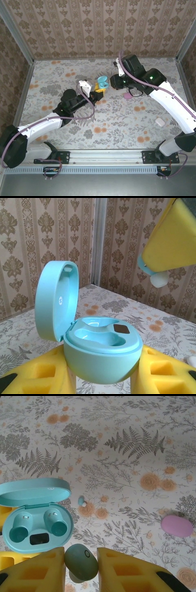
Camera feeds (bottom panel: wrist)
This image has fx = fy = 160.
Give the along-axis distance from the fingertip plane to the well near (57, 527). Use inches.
1.8 in
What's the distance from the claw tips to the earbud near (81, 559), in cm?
1.0 cm
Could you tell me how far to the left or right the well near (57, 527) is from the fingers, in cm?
2.0 cm left
